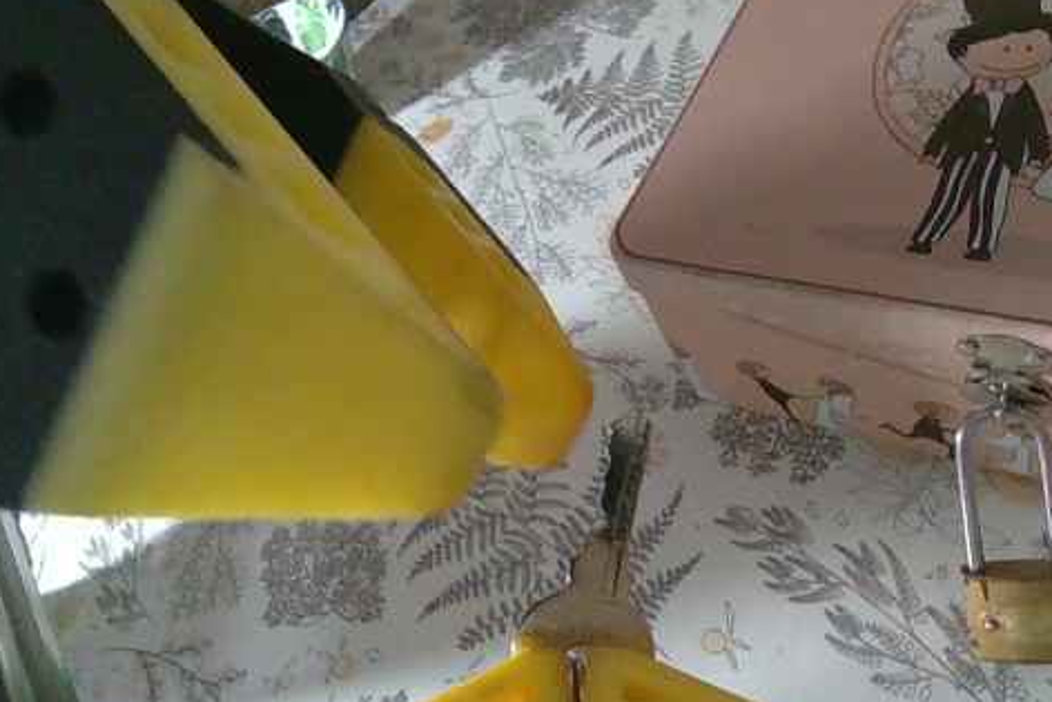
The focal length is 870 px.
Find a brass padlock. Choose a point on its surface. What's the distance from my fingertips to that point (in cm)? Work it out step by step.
Where the fingertips would meet: at (574, 696), depth ≈ 9.3 cm
Brass padlock: at (1026, 600), depth ≈ 23.3 cm
Ahead = object depth - fingertip depth = 23.3 - 9.3 = 14.0 cm
Right of the fingertips ≈ 12.4 cm
Down from the fingertips ≈ 2.8 cm
Distance = √(ahead² + right² + down²) = √(14.0² + 12.4² + 2.8²) = 18.9 cm
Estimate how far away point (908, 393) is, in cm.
25.8
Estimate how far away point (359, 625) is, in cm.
33.9
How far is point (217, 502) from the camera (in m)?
0.078
